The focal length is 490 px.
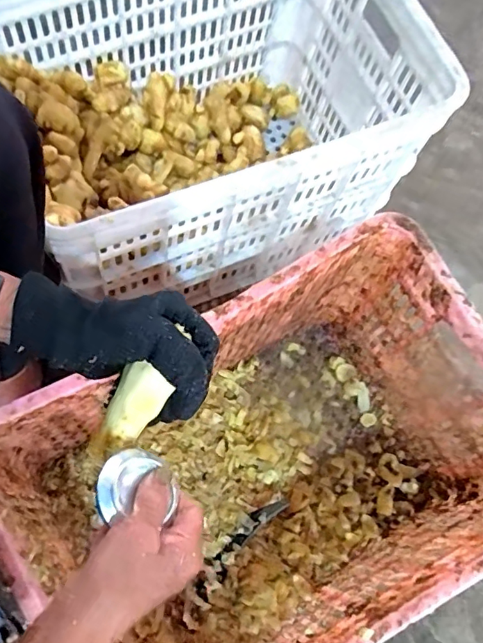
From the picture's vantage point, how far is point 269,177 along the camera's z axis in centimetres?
58.0

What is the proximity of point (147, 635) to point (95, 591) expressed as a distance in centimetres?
37.9

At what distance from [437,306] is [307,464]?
282 mm

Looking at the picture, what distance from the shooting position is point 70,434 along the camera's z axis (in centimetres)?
56.5

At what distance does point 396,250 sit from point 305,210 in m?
0.162

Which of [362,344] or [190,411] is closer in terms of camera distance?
[190,411]

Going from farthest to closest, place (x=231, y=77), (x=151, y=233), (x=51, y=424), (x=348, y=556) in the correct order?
(x=231, y=77) → (x=348, y=556) → (x=151, y=233) → (x=51, y=424)

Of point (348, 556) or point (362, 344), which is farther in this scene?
point (362, 344)

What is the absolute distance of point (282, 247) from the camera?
0.778m

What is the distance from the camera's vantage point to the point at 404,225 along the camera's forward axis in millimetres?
570

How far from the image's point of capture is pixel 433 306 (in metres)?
0.573

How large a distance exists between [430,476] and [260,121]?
635 mm

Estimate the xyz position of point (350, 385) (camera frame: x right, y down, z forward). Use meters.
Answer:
(0.158, 0.104, 0.759)

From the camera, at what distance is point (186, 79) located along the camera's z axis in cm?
86.0

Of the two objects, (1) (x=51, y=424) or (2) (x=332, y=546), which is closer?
(1) (x=51, y=424)

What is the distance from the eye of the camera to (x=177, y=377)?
0.334 metres

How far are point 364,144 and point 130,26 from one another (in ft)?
1.235

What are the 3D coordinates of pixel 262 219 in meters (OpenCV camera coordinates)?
(0.021, -0.123, 0.678)

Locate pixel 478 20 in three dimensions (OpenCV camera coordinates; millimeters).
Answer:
(424, -536, 1102)

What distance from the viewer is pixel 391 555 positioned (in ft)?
1.860

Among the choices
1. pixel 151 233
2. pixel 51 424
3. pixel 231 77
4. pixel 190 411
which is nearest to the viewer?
pixel 190 411

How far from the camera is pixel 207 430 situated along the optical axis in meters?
0.673

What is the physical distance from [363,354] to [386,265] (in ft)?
0.545
